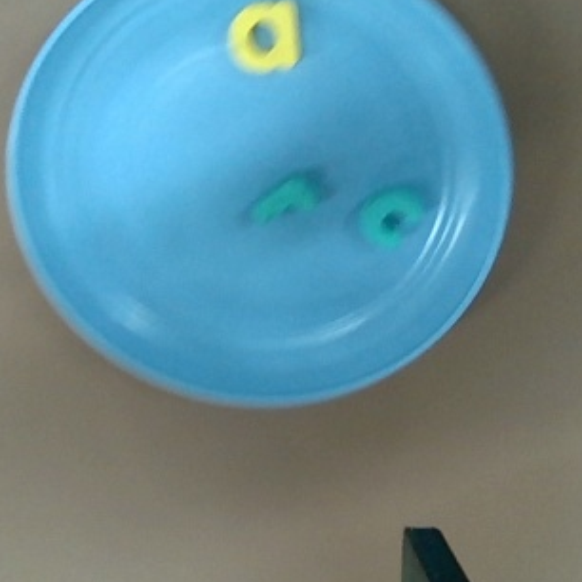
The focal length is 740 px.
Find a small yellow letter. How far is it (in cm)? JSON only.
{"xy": [263, 33], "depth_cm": 27.8}
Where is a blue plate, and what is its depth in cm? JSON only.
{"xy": [259, 238], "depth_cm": 31.8}
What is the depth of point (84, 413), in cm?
37.7
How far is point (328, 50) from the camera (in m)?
0.279
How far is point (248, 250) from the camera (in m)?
0.321
